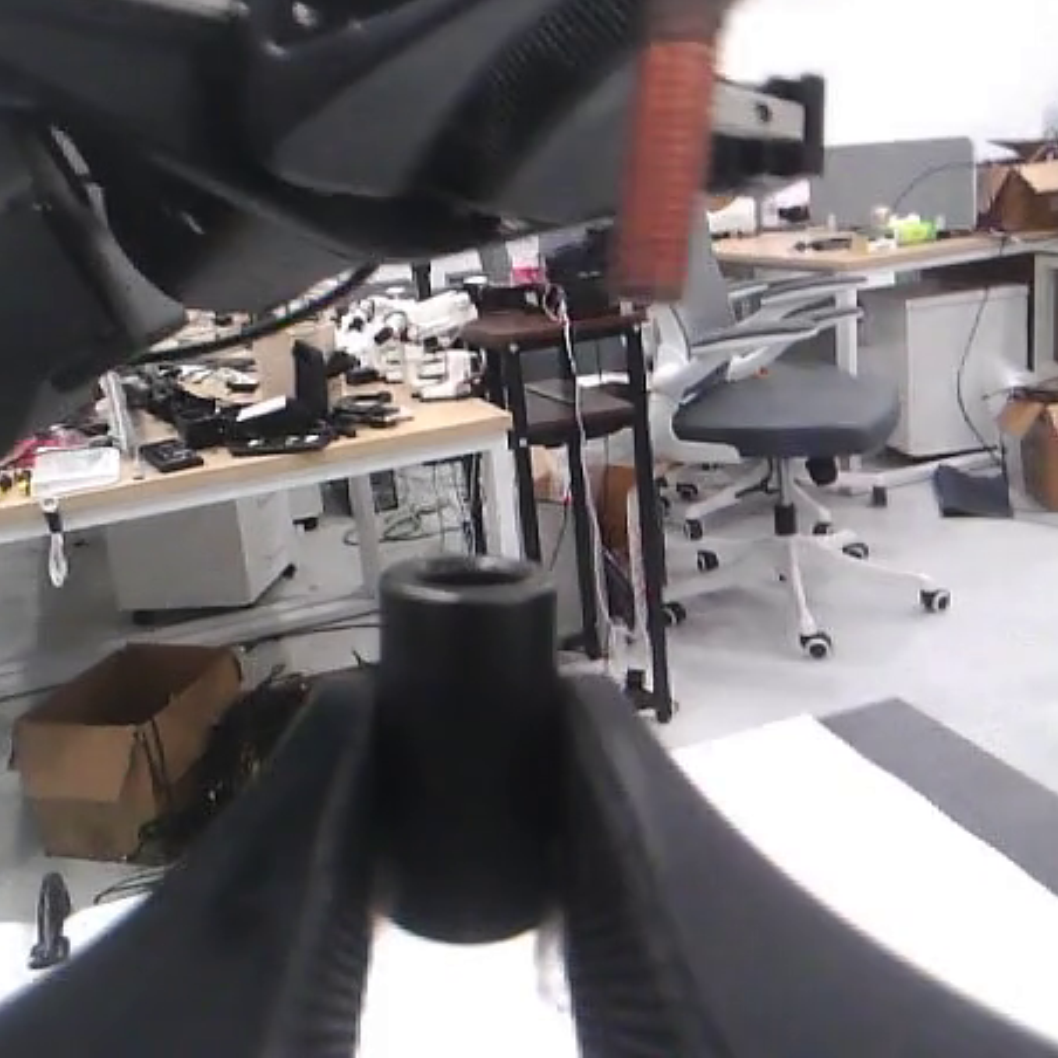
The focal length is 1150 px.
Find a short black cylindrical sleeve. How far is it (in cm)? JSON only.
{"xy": [466, 628], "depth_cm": 10.4}
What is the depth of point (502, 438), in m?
1.87
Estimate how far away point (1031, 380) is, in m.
3.47
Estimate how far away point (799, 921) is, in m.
0.07
